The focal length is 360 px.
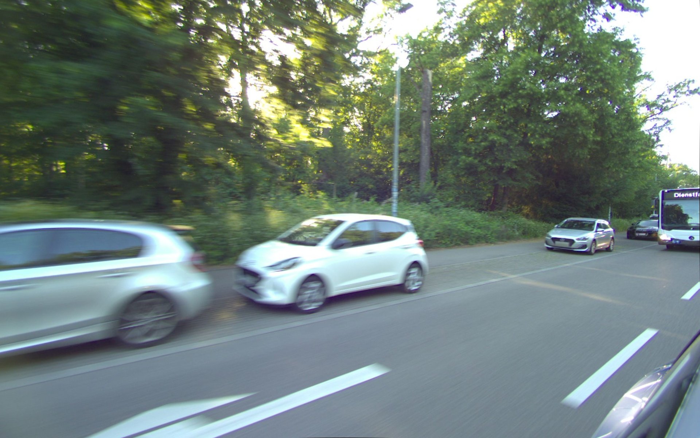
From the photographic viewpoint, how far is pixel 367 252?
6.34m

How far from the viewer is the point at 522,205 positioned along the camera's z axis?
2650cm

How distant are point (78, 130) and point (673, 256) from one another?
1996cm

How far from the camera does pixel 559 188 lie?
24626 millimetres

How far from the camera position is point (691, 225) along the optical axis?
1699 centimetres

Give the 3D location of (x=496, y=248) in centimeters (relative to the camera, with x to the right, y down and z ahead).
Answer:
(639, 135, 1531)

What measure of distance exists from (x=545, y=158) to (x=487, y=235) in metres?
12.0

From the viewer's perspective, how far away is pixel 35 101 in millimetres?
8111

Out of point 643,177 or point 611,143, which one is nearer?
point 611,143

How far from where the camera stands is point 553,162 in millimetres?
27138

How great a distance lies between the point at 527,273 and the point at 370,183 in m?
20.4

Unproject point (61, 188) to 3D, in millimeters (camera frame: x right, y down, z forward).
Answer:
(-13623, -1210, 17384)

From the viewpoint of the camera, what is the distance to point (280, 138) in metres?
11.0

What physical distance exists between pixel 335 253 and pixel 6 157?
321 inches

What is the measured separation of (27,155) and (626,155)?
1011 inches

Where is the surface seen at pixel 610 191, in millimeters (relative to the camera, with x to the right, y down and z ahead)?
(19957, -1725, 27261)

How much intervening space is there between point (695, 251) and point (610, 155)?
598cm

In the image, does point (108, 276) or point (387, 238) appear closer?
point (108, 276)

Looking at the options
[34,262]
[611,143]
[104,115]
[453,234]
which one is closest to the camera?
[34,262]

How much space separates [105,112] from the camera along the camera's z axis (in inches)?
304

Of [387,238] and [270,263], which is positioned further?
[387,238]

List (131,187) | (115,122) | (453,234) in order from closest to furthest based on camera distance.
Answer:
(115,122) → (131,187) → (453,234)

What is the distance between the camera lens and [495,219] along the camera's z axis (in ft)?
63.4
